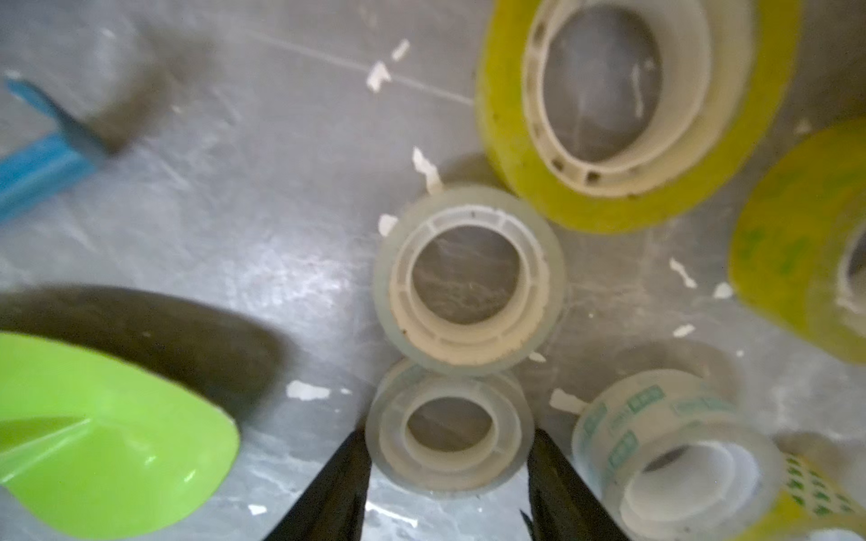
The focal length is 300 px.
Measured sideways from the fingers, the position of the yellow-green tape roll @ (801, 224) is 6.8 centimeters to the right.
